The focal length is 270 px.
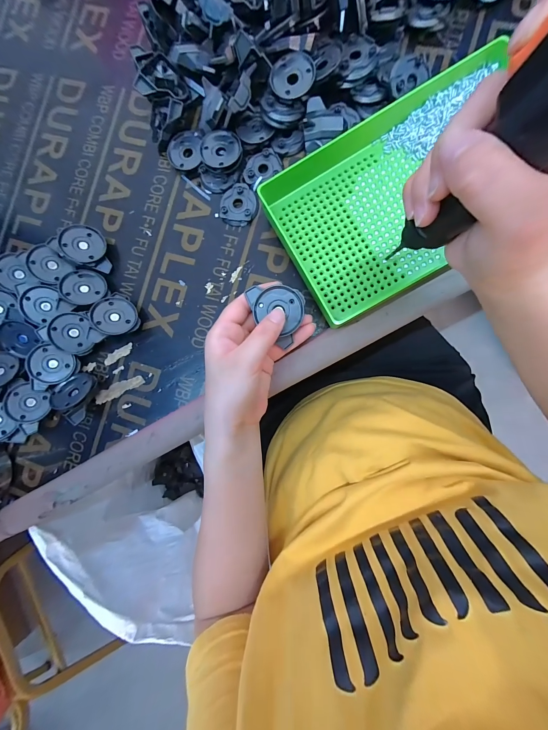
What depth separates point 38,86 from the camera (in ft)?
1.07

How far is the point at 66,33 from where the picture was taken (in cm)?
32.7

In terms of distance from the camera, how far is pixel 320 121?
262 millimetres

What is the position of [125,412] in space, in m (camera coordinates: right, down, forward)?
(-0.160, 0.051, 0.290)

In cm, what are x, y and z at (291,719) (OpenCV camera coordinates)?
(1.1, 21.8, 16.5)

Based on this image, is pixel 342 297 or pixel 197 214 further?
pixel 197 214

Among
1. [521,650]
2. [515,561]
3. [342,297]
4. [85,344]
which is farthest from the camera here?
[85,344]

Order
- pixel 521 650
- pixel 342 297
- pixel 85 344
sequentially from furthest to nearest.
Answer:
pixel 85 344
pixel 342 297
pixel 521 650

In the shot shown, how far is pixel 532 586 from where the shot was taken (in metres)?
0.15

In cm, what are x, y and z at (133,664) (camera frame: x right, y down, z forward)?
(-65.0, 138.6, 124.7)

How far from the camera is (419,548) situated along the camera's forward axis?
0.20 m

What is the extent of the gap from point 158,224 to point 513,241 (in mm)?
313

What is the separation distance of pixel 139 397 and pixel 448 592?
29.9 cm

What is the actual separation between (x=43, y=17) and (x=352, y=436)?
0.63 m

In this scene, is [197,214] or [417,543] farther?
[197,214]

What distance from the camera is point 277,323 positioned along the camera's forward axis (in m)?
0.22

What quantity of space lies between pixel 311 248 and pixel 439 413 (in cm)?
23.3

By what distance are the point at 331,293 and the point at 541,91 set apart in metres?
0.17

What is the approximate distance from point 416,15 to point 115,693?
2.15 m

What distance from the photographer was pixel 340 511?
267 mm

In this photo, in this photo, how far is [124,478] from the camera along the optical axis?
1.704 ft

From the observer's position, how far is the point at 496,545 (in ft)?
0.59
